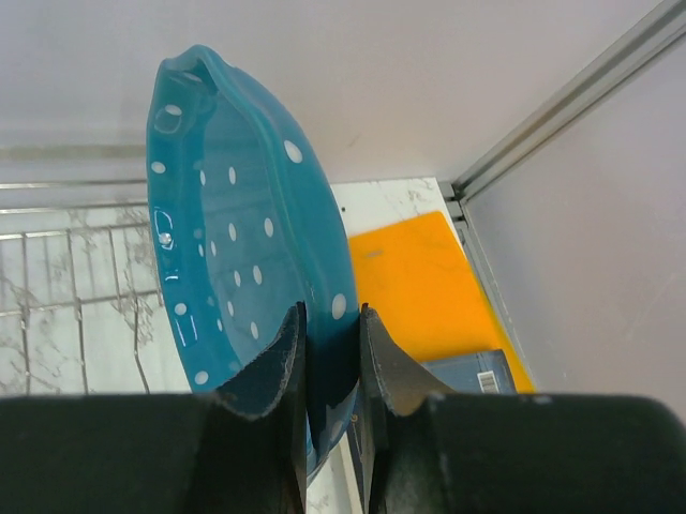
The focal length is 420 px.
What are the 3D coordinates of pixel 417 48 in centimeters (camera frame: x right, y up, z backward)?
(5.7, 15.8, -31.3)

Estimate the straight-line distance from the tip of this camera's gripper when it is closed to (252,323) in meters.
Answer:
0.075

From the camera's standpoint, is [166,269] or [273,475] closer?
[273,475]

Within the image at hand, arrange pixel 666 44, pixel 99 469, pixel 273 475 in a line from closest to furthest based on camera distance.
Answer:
pixel 99 469
pixel 273 475
pixel 666 44

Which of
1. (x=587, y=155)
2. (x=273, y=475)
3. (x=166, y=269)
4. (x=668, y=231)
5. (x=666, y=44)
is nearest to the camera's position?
(x=273, y=475)

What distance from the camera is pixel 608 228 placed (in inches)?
16.87

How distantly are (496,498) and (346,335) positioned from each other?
92mm

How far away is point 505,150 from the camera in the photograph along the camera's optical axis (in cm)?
50.9

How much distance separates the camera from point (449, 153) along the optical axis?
50.3 centimetres

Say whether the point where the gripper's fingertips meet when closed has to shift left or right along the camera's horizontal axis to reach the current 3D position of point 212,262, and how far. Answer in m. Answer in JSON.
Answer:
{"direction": "left", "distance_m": 0.070}

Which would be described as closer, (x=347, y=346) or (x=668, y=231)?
(x=347, y=346)

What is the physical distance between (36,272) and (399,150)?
1.173 feet

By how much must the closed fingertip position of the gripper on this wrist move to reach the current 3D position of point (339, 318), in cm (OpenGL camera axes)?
(0.1, 0.3, 2.9)

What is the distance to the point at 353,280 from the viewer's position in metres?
0.125

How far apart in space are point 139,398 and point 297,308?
4.10 inches

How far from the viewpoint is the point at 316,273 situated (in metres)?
0.117

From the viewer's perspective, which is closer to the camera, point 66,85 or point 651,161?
point 66,85

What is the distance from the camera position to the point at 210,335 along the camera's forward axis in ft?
0.795

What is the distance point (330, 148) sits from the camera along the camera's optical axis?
412mm

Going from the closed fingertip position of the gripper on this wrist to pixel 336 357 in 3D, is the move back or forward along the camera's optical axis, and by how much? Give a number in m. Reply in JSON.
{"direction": "back", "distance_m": 0.030}

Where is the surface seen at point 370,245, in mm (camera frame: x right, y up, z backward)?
(32, 13, -462)

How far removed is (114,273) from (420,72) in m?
0.310

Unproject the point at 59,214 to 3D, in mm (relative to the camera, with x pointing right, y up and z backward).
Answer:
(-244, 37, -360)

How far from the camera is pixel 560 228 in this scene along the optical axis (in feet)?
1.561

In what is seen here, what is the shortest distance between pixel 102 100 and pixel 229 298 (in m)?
0.166

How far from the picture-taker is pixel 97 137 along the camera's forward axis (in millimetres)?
303

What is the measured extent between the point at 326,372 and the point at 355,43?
252 millimetres
